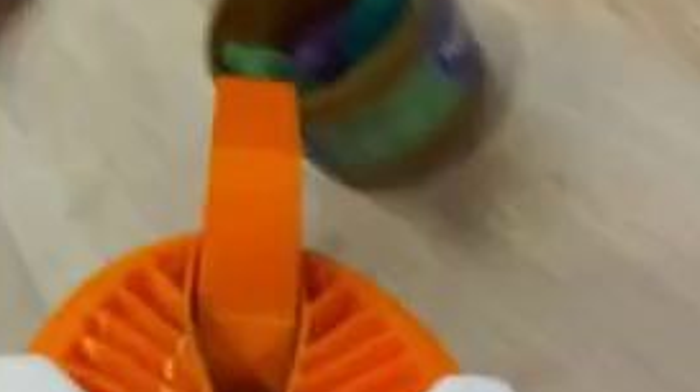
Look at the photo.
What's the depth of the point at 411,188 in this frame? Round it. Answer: ~0.56m
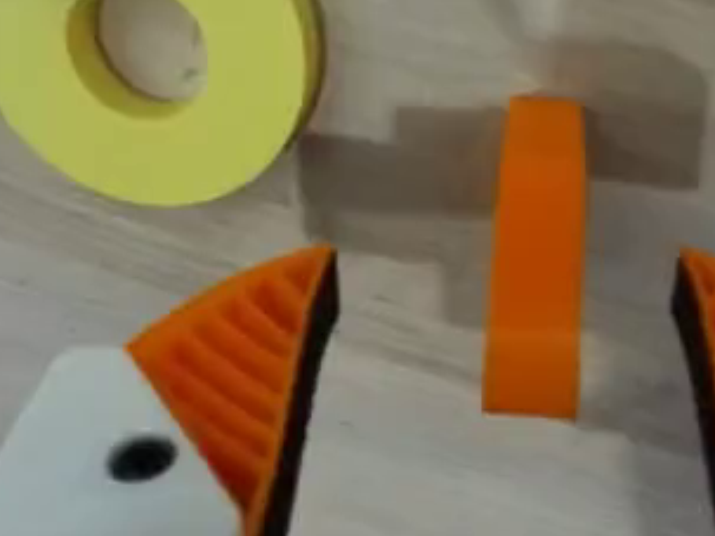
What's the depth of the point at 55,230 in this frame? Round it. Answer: ~0.28m
